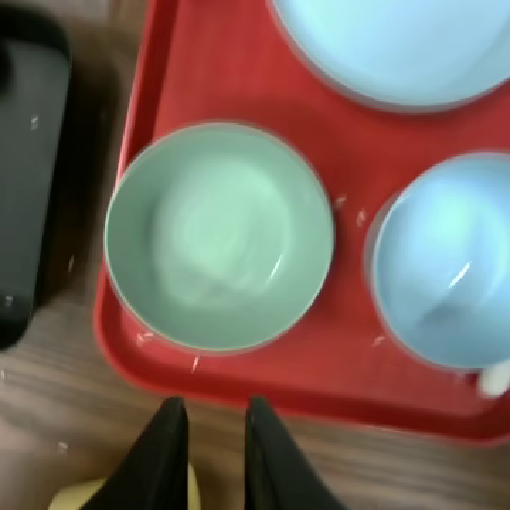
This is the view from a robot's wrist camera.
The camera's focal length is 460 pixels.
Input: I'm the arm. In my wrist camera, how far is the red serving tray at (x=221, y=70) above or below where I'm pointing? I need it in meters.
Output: up by 0.052
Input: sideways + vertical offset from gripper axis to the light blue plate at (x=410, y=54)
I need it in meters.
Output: right by 0.114 / up by 0.060
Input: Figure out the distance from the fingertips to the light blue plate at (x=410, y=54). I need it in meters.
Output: 0.262
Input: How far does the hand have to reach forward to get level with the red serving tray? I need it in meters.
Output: 0.223
